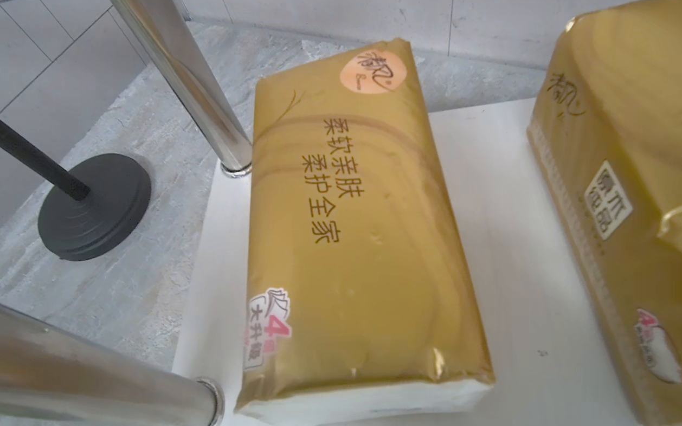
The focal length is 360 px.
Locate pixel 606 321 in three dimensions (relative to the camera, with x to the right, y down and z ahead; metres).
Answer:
(0.119, 0.046, 0.159)

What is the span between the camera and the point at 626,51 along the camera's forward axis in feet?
0.49

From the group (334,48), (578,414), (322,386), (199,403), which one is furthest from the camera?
(334,48)

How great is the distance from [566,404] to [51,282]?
0.43 metres

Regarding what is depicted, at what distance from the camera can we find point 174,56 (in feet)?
0.67

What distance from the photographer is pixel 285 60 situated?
44.2 centimetres

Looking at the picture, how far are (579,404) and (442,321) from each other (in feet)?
0.32

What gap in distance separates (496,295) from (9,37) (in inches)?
22.32

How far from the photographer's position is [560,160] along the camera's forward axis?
0.19 meters

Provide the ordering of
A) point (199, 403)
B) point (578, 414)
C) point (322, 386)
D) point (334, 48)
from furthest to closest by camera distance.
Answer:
point (334, 48)
point (199, 403)
point (578, 414)
point (322, 386)

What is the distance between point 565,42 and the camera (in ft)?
0.57

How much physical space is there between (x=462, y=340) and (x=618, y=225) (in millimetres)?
88

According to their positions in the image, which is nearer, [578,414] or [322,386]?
[322,386]

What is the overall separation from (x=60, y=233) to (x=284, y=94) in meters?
0.31

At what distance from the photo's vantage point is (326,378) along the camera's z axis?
0.11 metres

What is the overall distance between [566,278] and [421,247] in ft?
0.35

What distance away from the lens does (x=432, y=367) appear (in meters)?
0.10

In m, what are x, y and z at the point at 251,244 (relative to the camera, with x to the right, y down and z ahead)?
(-0.037, 0.013, 0.148)

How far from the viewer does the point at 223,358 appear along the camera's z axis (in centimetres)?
20.1

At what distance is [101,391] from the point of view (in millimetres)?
124

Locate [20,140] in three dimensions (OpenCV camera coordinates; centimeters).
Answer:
(-26.5, -5.5, 30.6)

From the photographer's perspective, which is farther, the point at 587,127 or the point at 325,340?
the point at 587,127
